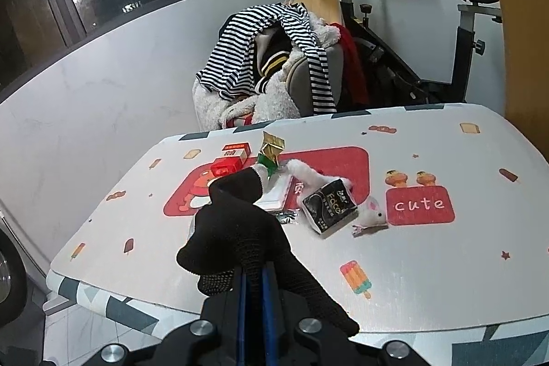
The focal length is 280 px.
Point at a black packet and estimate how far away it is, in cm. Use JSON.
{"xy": [329, 206], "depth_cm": 35.1}
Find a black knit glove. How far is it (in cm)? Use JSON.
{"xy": [214, 256], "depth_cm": 13.8}
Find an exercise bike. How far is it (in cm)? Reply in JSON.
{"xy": [415, 90], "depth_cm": 79.2}
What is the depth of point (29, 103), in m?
0.902
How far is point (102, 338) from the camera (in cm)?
93.4
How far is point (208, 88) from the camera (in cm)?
107.7
